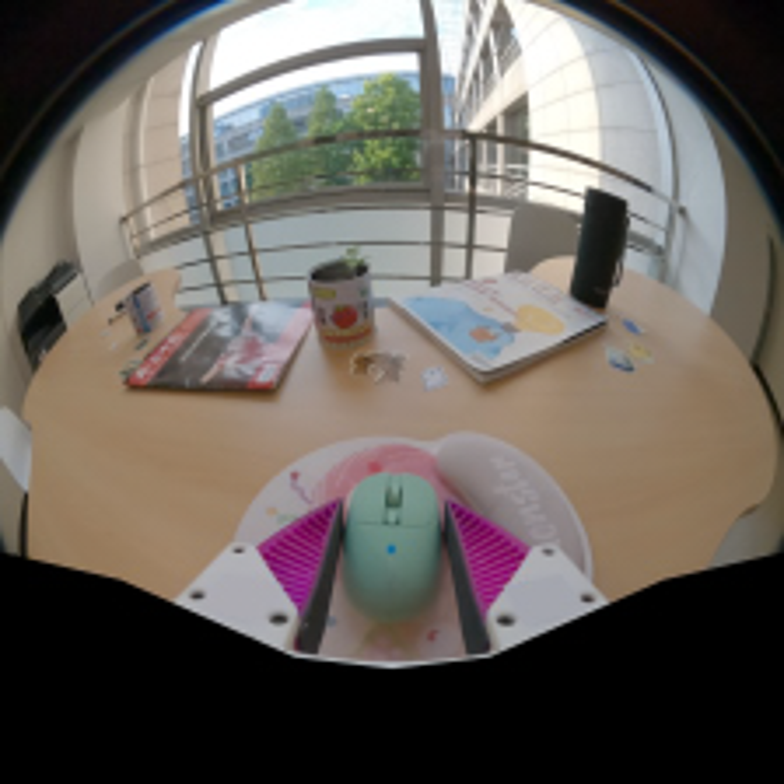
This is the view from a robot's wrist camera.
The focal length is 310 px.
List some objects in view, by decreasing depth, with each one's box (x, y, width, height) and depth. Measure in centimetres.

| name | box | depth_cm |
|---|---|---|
| gray chair | [504, 203, 77, 70] | 98.6 |
| red magazine | [126, 301, 186, 91] | 36.1 |
| white book | [388, 273, 218, 109] | 35.8 |
| small sticker | [626, 340, 28, 24] | 34.2 |
| black cylindrical speaker | [570, 189, 60, 119] | 33.2 |
| small sticker | [606, 346, 28, 25] | 33.0 |
| small sticker | [424, 368, 24, 24] | 30.8 |

